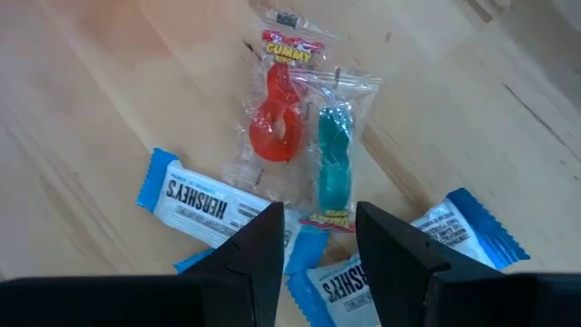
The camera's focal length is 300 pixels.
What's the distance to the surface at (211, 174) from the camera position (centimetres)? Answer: That's 14.7 centimeters.
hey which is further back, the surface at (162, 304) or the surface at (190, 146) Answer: The farther one is the surface at (190, 146).
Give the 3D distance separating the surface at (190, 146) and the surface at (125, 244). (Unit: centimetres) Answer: Somewhere around 6.9 centimeters.
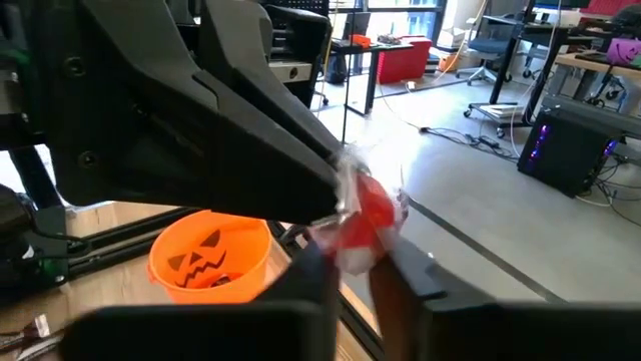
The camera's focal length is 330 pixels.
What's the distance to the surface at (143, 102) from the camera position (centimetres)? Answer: That's 8.6 centimeters.
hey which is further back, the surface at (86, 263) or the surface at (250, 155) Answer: The farther one is the surface at (86, 263).
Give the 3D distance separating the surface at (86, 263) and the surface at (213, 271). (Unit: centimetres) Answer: Somewhere around 20.7 centimeters.
